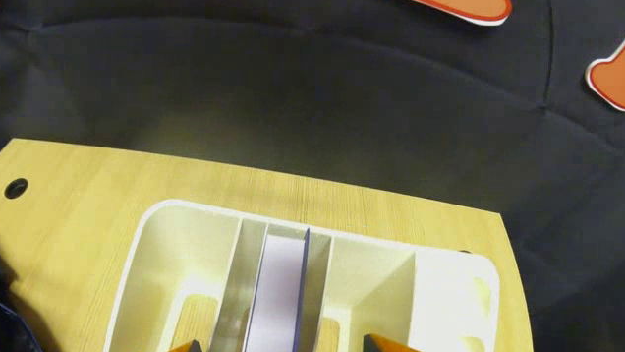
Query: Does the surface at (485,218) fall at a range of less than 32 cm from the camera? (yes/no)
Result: No
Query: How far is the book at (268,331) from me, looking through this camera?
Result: 15.5 cm
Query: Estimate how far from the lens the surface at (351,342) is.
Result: 34.9 cm
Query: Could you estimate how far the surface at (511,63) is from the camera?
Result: 28.6 cm
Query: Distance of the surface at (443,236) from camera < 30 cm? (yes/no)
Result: No
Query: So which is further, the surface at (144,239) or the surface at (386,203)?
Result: The surface at (386,203)
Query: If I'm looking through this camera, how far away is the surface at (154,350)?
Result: 29.1 cm
